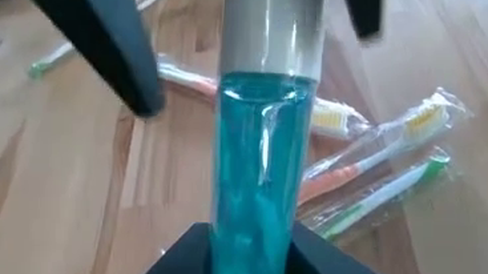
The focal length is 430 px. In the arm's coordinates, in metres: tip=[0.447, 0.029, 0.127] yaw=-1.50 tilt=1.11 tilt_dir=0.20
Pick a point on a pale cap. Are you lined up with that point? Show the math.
Pale cap: pixel (275, 5)
Going straight down, the gripper lands at: (249, 235)
Offset right in the picture: about 0.016 m
Offset up in the picture: about 0.021 m
Picture right, in the arm's axes = (cos(yaw), sin(yaw)) = (cos(-1.50), sin(-1.50)) = (0.071, -0.997)
Picture up, in the arm's axes = (-sin(yaw), cos(yaw)) = (0.997, 0.071)
Move = offset right * picture right + offset up * picture up = 0.016 * (0.071, -0.997) + 0.021 * (0.997, 0.071) = (0.022, -0.014) m
New position = tip + move = (0.447, 0.029) + (0.022, -0.014) = (0.469, 0.015) m
Distance to move = sqrt(0.022^2 + (-0.014)^2) = 0.026 m
Lined up (within 0.02 m)? 0.026 >= 0.02, so no
